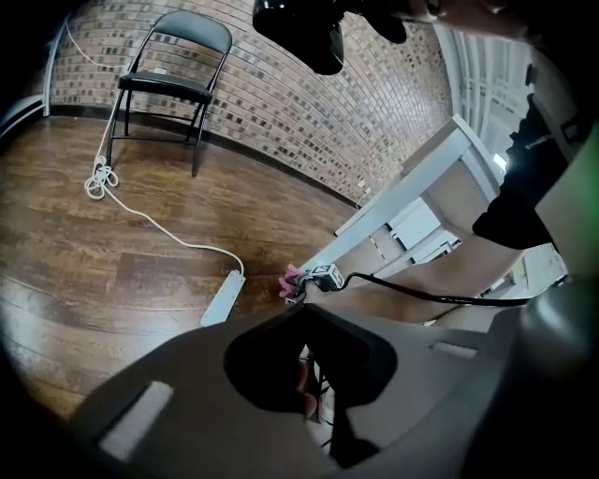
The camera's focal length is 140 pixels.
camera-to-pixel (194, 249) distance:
44.4 cm
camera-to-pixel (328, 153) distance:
128.5 cm
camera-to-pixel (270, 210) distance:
91.0 cm
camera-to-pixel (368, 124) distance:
109.7 cm
